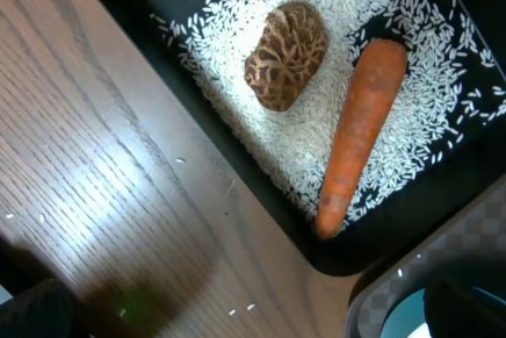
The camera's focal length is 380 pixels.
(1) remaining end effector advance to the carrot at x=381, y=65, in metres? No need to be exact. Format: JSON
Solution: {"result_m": 0.15}
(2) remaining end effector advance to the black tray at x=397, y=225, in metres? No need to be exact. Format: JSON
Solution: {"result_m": 0.14}
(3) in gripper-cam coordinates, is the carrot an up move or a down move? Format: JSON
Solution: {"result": "up"}
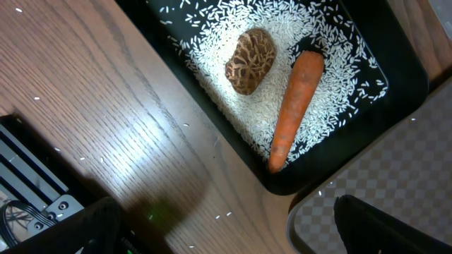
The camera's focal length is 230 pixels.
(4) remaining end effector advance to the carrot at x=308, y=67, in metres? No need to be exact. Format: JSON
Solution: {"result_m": 0.15}
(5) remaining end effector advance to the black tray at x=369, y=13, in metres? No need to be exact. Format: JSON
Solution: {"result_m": 0.17}
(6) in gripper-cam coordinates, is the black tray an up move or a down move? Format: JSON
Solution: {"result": "up"}
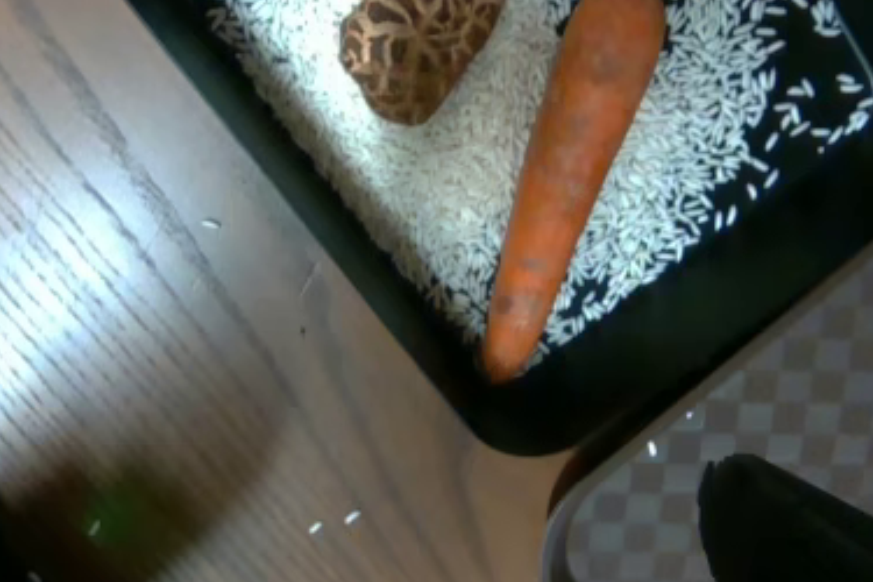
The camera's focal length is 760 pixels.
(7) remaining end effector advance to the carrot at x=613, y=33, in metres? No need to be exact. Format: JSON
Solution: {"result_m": 0.15}
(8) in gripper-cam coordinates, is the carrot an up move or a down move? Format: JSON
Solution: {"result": "up"}
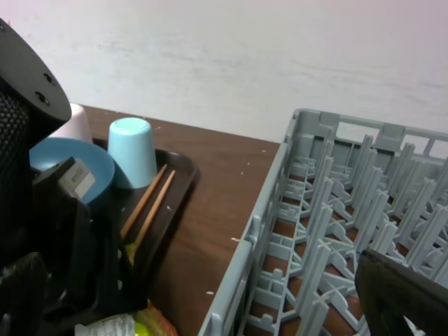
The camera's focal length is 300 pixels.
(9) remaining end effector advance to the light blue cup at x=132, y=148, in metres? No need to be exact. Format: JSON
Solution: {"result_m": 0.31}
